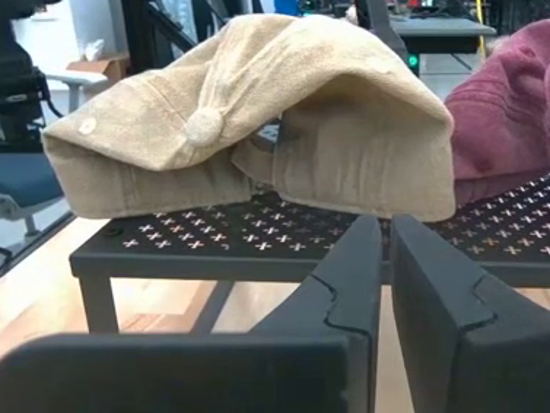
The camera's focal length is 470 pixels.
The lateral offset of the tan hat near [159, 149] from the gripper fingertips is 10 centimetres to the left.
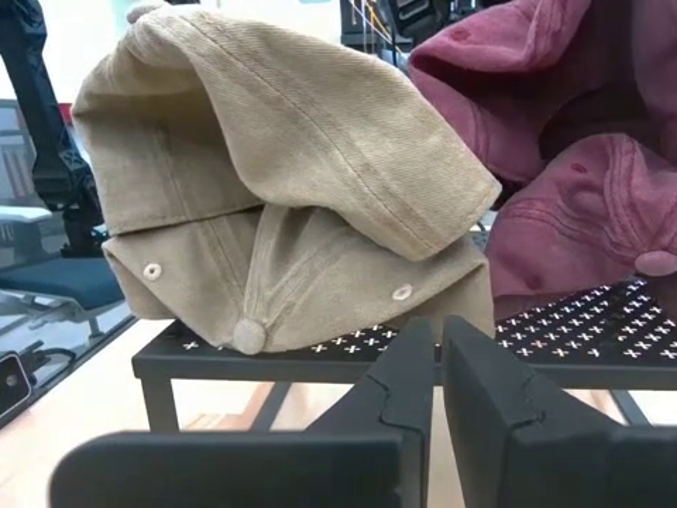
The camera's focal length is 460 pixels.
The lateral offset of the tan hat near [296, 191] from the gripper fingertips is 5 centimetres to the left.
